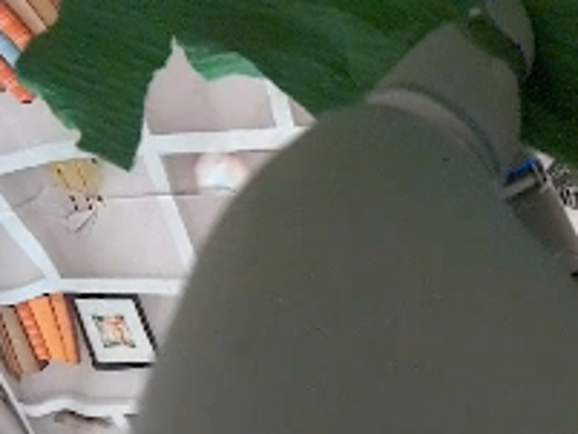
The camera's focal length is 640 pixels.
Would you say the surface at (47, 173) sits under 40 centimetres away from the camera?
no
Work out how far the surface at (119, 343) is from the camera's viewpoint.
84.1 centimetres
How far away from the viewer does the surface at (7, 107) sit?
74.2 centimetres
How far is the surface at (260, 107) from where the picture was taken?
58.2 centimetres
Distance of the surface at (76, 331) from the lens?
87.1 centimetres
